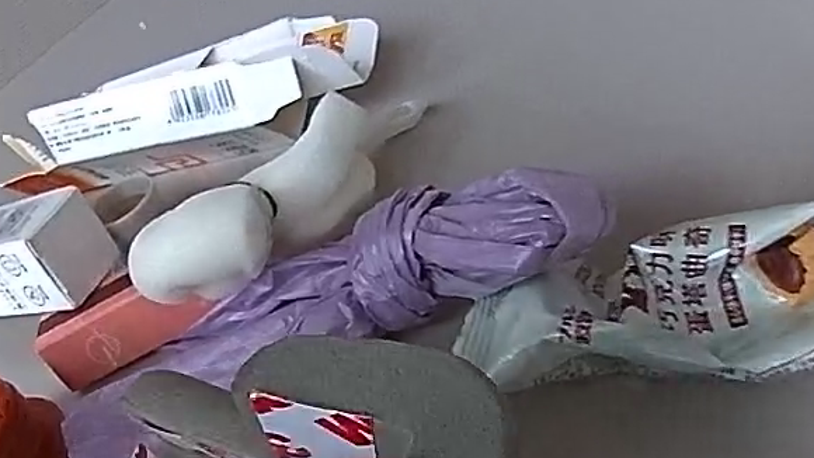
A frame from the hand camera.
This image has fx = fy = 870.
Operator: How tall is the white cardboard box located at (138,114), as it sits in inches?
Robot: 1.8
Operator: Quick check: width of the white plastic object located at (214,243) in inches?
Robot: 0.9
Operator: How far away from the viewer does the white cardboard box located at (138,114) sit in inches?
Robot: 10.6
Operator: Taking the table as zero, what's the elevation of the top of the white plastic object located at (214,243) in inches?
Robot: 2.0
